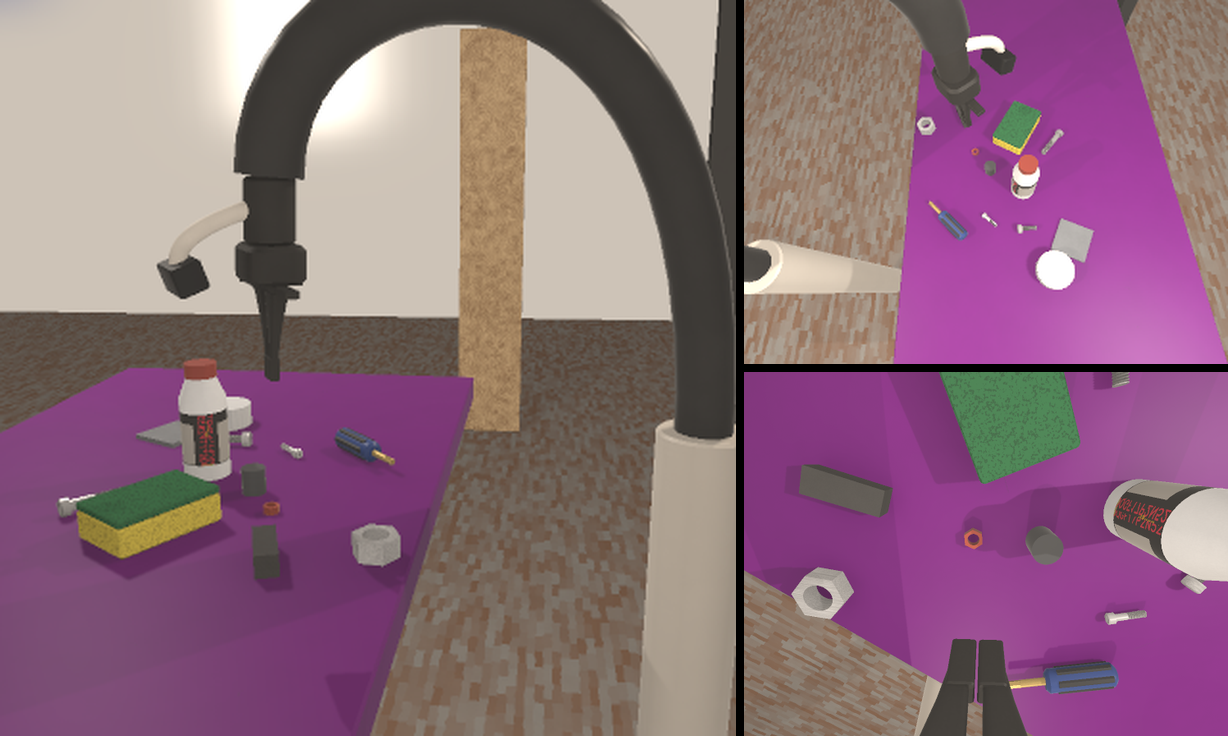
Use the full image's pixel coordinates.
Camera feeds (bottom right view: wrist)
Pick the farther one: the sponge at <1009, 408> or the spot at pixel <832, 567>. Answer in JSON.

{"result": "spot at pixel <832, 567>"}

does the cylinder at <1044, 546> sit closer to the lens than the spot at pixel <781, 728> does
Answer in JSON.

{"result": true}

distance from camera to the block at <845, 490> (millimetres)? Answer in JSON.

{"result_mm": 166}

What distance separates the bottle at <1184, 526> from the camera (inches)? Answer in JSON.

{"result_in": 4.8}

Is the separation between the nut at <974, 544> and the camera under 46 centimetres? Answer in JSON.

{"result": true}

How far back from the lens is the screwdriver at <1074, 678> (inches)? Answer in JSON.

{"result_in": 8.8}

